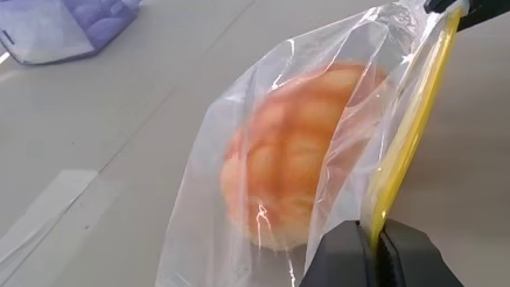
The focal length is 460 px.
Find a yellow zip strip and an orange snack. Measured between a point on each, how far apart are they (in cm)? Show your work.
Yellow zip strip: at (390, 173), depth ≈ 9.8 cm
Orange snack: at (281, 144), depth ≈ 17.9 cm
Offset in the image plane ≈ 3.5 cm
Depth offset = 17.9 - 9.8 = 8.1 cm
Straight-line distance = √(offset in the image plane² + depth offset²) = √(3.5² + 8.1²) = 8.8 cm
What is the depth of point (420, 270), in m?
0.07
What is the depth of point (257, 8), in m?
0.41
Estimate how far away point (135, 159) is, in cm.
27.7
